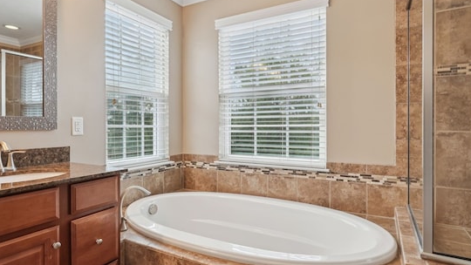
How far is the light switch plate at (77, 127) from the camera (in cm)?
196.3
